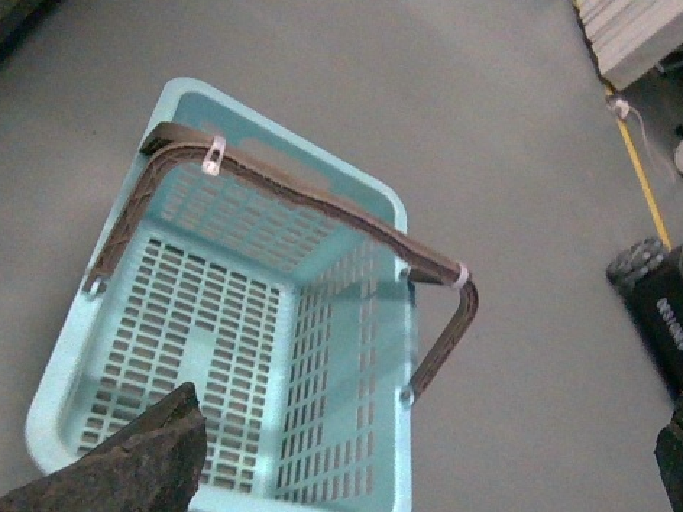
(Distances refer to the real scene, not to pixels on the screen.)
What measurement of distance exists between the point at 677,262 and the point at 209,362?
3.924ft

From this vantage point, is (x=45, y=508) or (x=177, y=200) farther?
(x=177, y=200)

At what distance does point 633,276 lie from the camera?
4.740ft

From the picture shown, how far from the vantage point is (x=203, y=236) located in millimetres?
710

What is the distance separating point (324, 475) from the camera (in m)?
0.57

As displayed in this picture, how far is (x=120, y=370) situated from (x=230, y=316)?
0.480 feet

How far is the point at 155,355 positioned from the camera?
62.2cm

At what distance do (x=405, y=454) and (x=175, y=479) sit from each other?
44.7cm

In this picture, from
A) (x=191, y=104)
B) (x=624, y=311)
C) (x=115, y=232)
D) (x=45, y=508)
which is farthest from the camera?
(x=624, y=311)

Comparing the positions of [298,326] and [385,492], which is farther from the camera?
[298,326]

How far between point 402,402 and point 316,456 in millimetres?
133

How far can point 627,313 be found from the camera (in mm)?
1433

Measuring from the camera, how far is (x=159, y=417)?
86 mm

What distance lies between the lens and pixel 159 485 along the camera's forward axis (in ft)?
0.27

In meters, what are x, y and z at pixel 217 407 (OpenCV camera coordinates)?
(-0.135, 0.166, 0.637)

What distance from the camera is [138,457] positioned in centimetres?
7.9

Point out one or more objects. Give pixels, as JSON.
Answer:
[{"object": "grey floor", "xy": [502, 123]}, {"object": "white tie", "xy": [214, 154]}]

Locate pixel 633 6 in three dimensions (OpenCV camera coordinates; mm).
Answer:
(1290, -1105, 2508)
